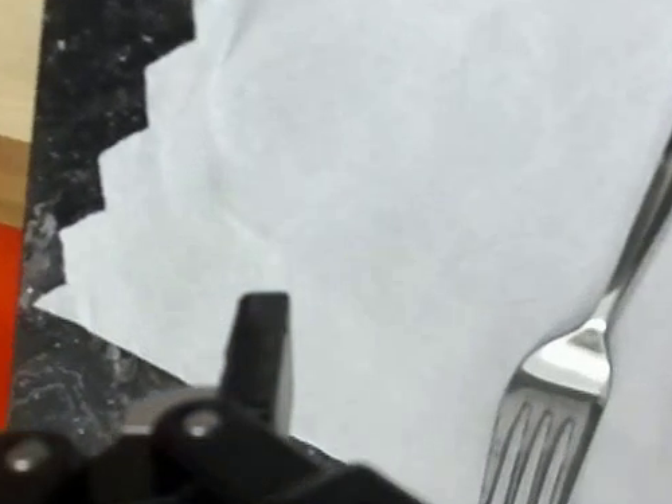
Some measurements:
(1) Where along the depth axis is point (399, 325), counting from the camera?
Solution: 26.1 cm.
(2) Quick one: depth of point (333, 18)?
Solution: 22.9 cm.
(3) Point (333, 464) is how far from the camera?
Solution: 28.4 cm.
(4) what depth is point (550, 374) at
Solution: 25.8 cm.
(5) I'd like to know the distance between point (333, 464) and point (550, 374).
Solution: 6.9 cm.
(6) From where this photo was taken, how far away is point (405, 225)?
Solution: 24.8 cm.
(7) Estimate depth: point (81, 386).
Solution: 28.6 cm.
